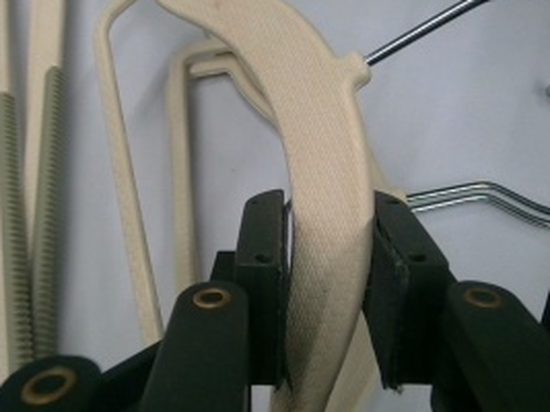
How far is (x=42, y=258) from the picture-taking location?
154 mm

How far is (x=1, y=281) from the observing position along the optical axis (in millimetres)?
153

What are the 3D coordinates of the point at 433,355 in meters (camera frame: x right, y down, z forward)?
(0.025, 0.023, 0.070)

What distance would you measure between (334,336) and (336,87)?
0.152ft

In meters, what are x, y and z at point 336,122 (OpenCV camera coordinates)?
(0.011, -0.015, 0.083)

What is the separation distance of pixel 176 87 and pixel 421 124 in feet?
0.31

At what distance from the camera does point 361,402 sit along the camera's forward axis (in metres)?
0.12

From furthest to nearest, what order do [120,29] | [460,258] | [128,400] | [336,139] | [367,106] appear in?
[120,29]
[367,106]
[460,258]
[336,139]
[128,400]

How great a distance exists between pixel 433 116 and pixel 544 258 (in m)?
0.06

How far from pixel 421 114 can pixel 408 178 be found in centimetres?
2.5

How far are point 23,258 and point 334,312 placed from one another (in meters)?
0.12

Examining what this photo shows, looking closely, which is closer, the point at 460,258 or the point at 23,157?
the point at 460,258

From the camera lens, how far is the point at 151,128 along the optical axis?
0.562 feet

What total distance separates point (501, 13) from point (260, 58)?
0.412 feet

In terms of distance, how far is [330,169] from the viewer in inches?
3.23

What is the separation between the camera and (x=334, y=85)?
0.278ft

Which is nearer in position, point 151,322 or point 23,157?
point 151,322

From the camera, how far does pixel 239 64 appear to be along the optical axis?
17.3cm

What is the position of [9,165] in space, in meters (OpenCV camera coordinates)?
(-0.102, -0.015, 0.171)

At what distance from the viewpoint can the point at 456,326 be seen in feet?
0.20

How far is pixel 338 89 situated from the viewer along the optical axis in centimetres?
8.4

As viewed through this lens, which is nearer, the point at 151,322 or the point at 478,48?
the point at 151,322

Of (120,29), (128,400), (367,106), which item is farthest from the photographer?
(120,29)
